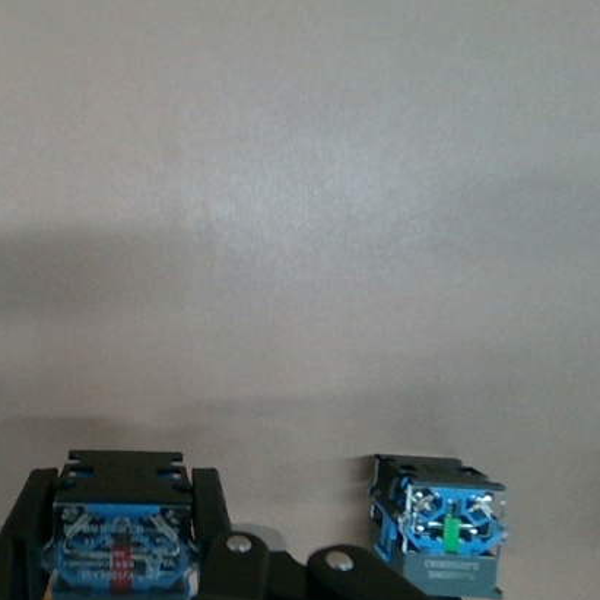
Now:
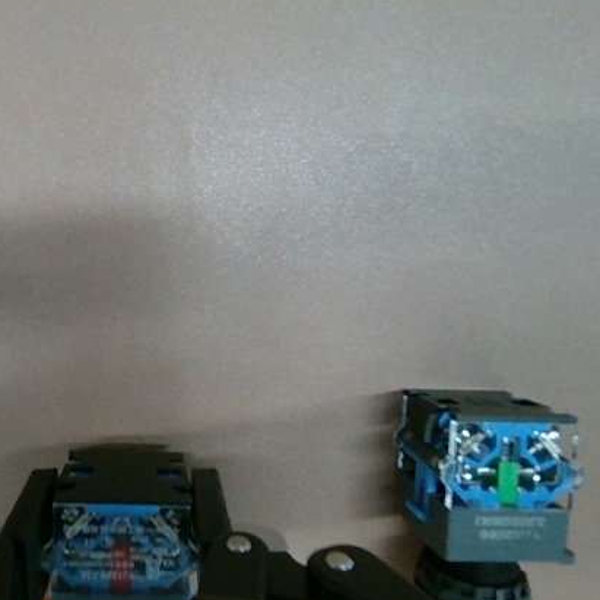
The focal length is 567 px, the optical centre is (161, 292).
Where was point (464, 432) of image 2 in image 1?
[419, 494]
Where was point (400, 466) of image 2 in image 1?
[372, 515]
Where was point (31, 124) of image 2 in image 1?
[92, 237]
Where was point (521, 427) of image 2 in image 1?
[462, 492]
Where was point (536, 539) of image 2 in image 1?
[472, 579]
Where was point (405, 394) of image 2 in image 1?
[377, 458]
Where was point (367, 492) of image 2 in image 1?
[344, 535]
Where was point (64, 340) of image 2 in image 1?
[109, 405]
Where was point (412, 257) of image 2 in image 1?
[385, 350]
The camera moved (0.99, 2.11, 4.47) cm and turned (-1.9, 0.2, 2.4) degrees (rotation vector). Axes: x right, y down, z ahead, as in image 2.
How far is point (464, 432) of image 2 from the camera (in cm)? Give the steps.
In image 1: (419, 494)
Lens distortion: small
With the camera's turn undone = (419, 494) rotated by (1.9, -0.2, -2.4) degrees = (422, 462)
Disparity in x = 422 - 464 = -42 px
Pixels from centre = 422 - 161 = 261 px
Depth = (focal length * move right - pixels from centre * move ahead) / disparity = (567 * 0.99 - 261 * 4.47) / (-42) = (561.33 - 1166.67) / (-42) = -605.34 / (-42) = 14.4 cm
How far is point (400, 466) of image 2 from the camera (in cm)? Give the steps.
In image 1: (372, 515)
Lens distortion: small
With the camera's turn undone = (372, 515) rotated by (1.9, -0.2, -2.4) degrees = (376, 484)
Disparity in x = 376 - 400 = -24 px
Pixels from centre = 376 - 161 = 215 px
Depth = (focal length * move right - pixels from centre * move ahead) / disparity = (567 * 0.99 - 215 * 4.47) / (-24) = (561.33 - 961.05) / (-24) = -399.72 / (-24) = 16.7 cm
